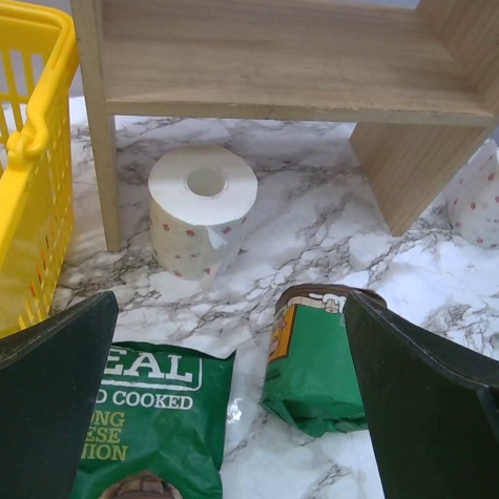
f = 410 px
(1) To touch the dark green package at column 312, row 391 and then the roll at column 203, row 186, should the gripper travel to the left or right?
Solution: Left
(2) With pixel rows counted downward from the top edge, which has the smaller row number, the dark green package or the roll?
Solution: The roll
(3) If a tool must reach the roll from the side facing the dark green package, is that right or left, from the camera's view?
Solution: Right
